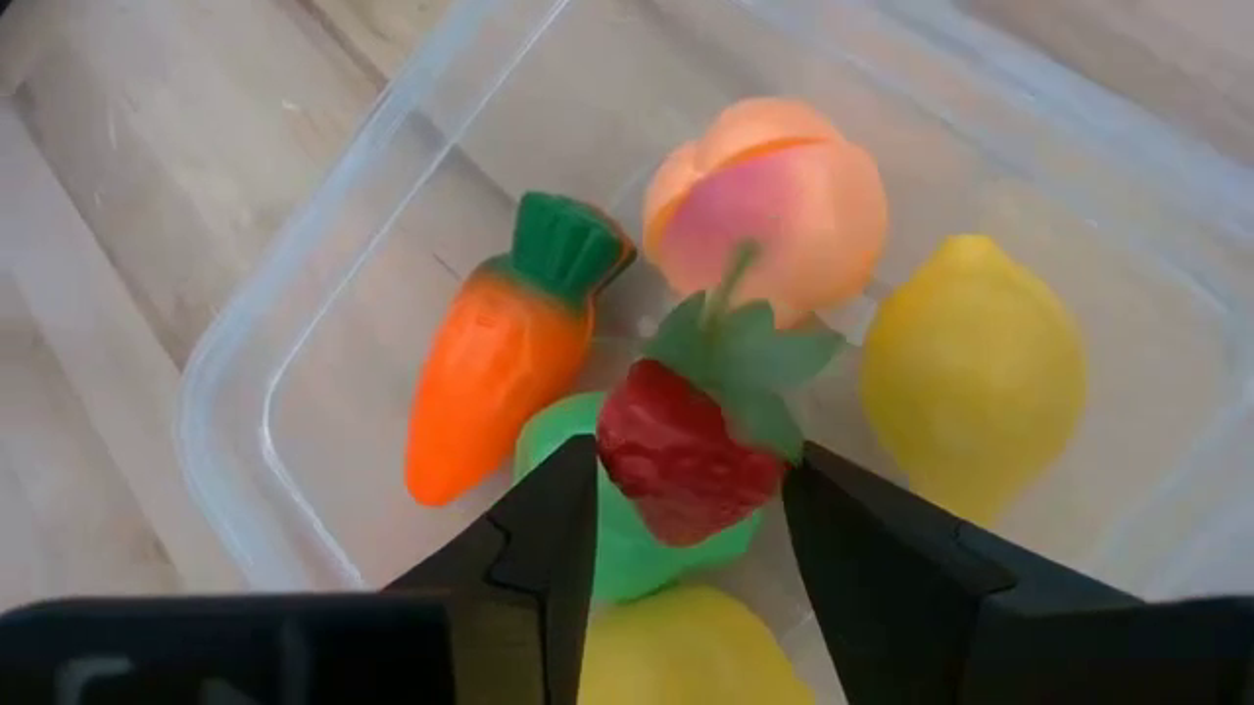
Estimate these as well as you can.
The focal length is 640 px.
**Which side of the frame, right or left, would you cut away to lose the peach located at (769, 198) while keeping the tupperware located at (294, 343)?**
Right.

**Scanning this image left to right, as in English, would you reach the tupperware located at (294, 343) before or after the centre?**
Before.

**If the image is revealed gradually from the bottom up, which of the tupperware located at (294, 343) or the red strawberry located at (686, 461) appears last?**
The tupperware.

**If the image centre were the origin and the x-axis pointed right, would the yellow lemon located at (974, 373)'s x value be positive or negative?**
Positive.

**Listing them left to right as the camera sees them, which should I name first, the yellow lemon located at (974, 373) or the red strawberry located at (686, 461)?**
The red strawberry.

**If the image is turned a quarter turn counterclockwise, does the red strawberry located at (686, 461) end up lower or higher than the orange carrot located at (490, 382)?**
Higher.

